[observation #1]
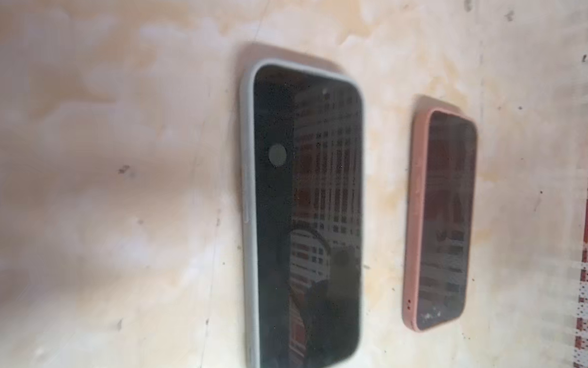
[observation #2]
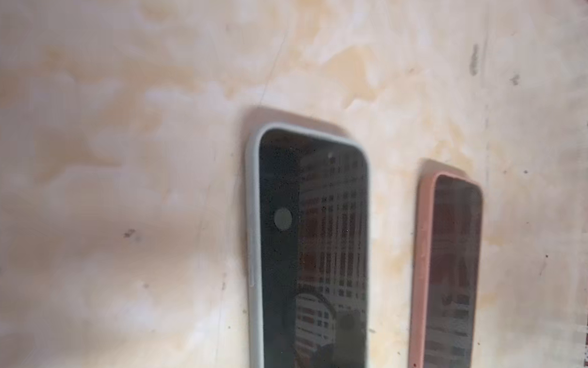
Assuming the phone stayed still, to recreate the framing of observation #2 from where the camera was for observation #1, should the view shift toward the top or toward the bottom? toward the top
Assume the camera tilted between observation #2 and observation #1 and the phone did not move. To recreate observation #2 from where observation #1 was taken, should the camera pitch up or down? up
